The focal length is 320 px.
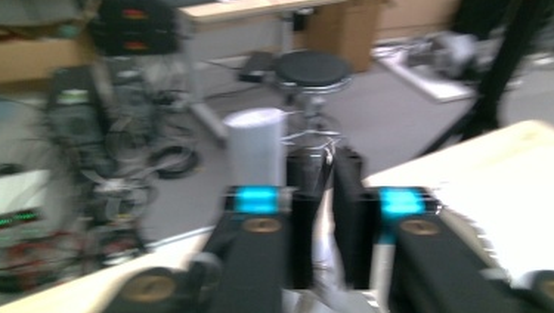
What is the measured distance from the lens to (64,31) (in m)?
2.00

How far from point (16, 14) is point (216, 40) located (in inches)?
60.51

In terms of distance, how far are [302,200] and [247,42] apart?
1.99 m

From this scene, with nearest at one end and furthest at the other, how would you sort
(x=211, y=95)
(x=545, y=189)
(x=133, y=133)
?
(x=545, y=189) < (x=133, y=133) < (x=211, y=95)

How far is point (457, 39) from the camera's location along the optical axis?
6.629 ft

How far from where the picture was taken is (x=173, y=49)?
253.7cm

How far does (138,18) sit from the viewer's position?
2327mm

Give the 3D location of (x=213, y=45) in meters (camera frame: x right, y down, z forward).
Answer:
(-0.369, -0.650, 1.892)

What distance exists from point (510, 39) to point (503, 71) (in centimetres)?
11.3

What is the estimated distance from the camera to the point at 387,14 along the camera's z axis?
268.8 centimetres

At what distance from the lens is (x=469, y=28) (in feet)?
8.59

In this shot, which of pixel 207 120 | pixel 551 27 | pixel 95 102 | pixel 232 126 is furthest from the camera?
pixel 551 27

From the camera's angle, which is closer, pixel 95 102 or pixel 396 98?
pixel 95 102

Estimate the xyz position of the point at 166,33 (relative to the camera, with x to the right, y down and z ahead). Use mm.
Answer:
(-830, -926, 2447)

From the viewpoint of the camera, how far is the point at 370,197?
8.2 cm

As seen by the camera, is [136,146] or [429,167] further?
[136,146]

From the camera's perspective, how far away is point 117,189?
51.66 inches

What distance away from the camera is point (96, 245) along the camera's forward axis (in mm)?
1103

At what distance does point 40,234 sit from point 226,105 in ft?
3.61

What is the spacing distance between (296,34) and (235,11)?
59.48 inches

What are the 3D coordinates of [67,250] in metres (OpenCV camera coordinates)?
(-0.718, 0.322, 1.115)

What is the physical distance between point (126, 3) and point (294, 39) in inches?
48.79
